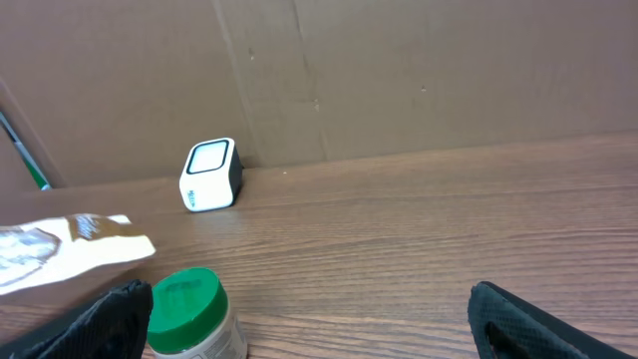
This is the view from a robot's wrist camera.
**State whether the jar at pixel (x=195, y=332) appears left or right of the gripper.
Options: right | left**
left

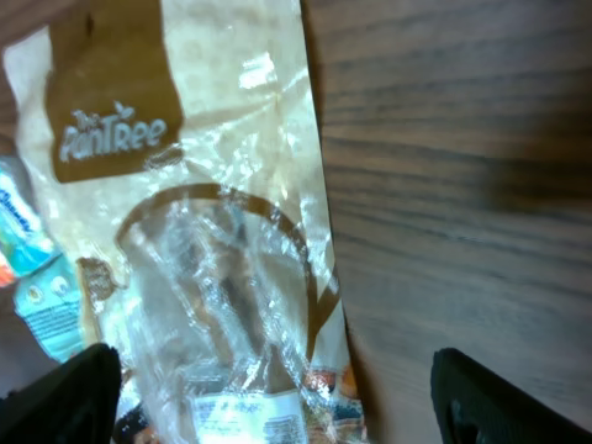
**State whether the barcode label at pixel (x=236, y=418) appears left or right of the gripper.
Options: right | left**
left

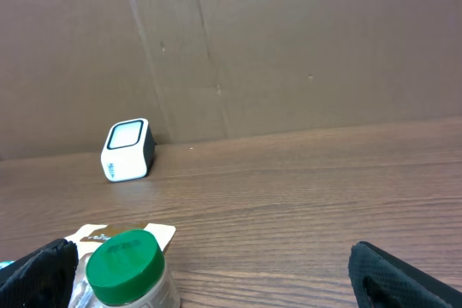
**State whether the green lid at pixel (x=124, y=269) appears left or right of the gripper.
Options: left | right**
left

